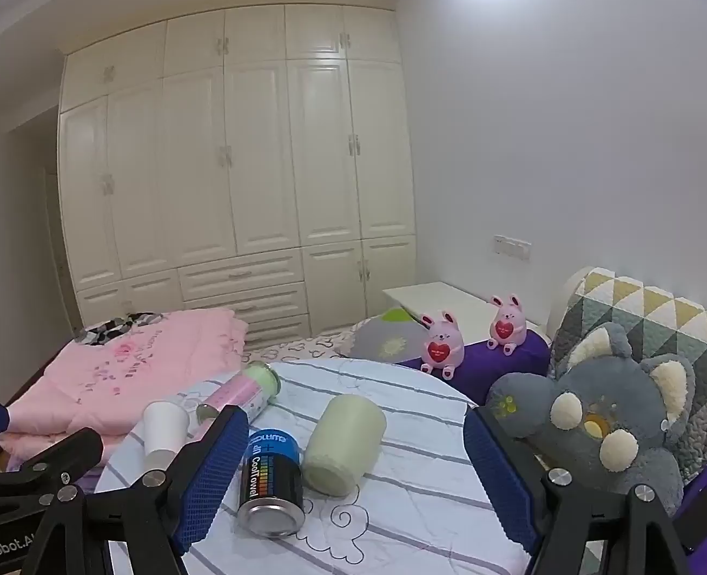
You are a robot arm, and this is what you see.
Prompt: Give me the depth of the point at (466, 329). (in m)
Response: About 1.305 meters

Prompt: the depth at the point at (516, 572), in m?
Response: About 0.182 meters

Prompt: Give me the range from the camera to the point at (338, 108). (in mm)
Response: About 1910 millimeters

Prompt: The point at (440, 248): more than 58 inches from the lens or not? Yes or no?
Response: Yes

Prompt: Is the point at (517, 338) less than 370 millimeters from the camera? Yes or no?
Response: No

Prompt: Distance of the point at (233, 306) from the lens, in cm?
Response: About 198.3 centimeters

